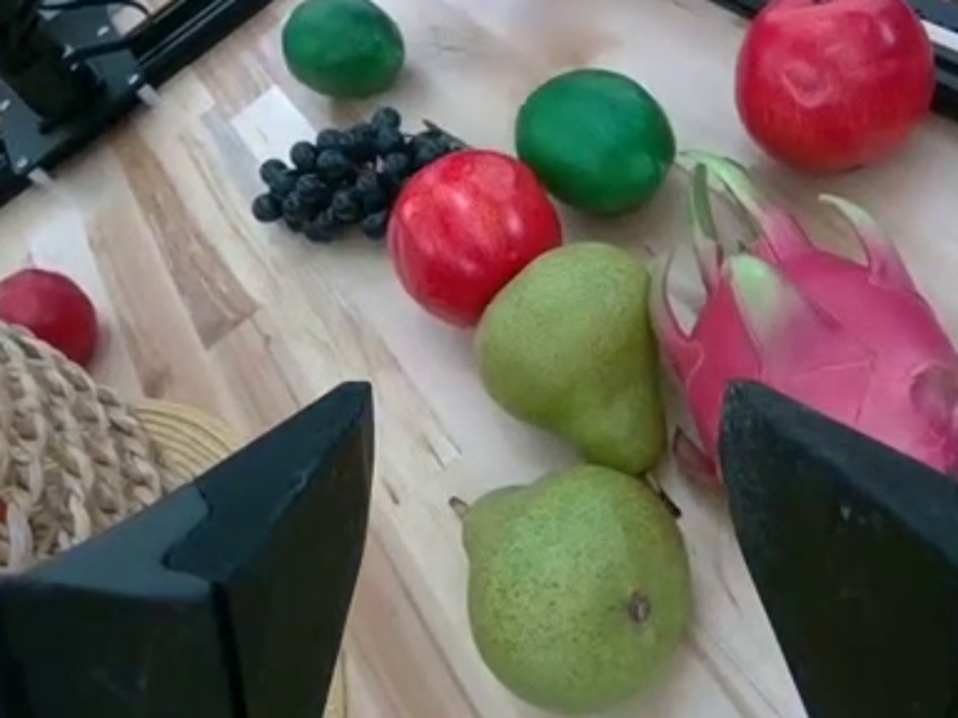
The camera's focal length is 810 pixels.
- If the gripper needs to reach the red apple, does it go left or right from the camera's viewpoint?
- Right
- To push the dragon fruit @ column 817, row 335 toward the gripper, which side of it should your hand go on, right or left, as seen from the camera?
- Right
- Seen from the camera, would moving leftward make the gripper's sideways miss of the red apple worse?
- Yes
- If you counted objects on each side of the photo's vertical midline, which side's count, left or right, would leave out the dragon fruit @ column 817, row 335?
- Left
